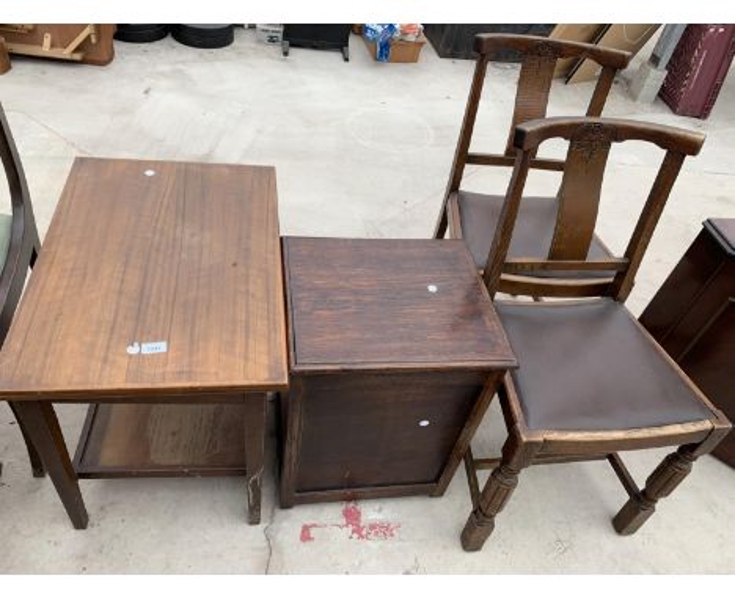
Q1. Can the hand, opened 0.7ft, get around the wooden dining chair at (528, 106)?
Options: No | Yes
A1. No

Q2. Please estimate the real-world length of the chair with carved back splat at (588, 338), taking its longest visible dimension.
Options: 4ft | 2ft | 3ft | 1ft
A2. 3ft

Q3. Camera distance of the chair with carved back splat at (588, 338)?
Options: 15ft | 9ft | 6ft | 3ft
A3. 6ft

